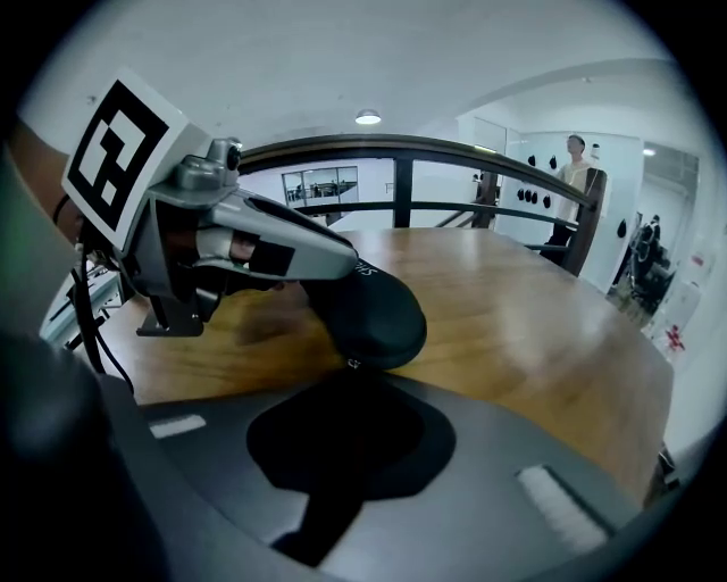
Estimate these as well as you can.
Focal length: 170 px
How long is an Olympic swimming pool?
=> An Olympic swimming pool is 50 metres long.
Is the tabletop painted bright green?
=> No, it's brown wood
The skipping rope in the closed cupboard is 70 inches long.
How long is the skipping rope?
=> The skipping rope is 70 inches long.
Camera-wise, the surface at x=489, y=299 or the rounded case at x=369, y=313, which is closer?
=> the rounded case at x=369, y=313
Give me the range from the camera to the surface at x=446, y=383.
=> about 10.4 cm
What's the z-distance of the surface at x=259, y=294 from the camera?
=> about 21.2 cm
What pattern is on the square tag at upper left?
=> Black and white blocky marker
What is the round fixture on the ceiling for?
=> Lighting the room
